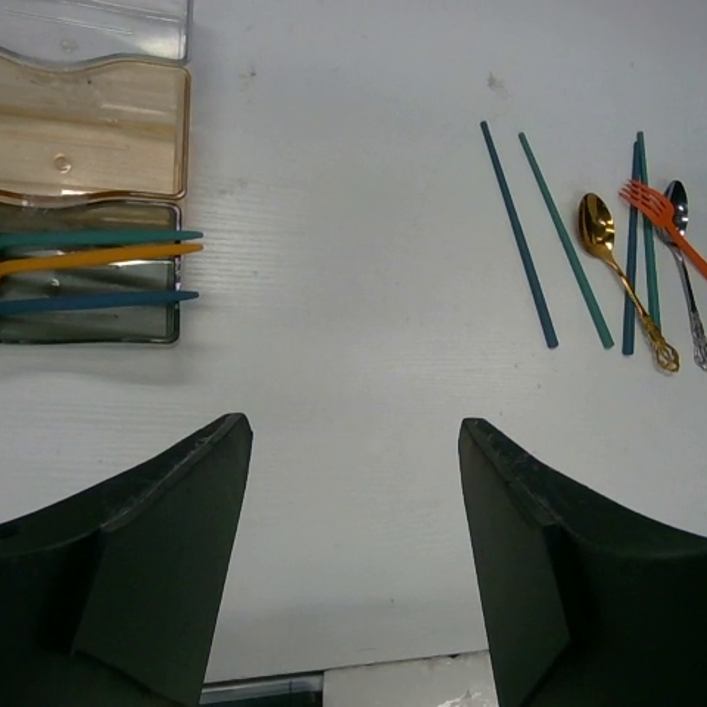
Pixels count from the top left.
claw tip to the silver spoon at (688,280) distance = 44.3 cm.
lateral correction for the orange fork at (684,243) = Right.
the gold spoon at (625,280) left-right relation to gripper = Right.
end effector tip to the container at (50,111) distance = 33.9 cm.
remaining stroke from the jaw tips to the gold spoon at (625,280) = 26.8 cm.
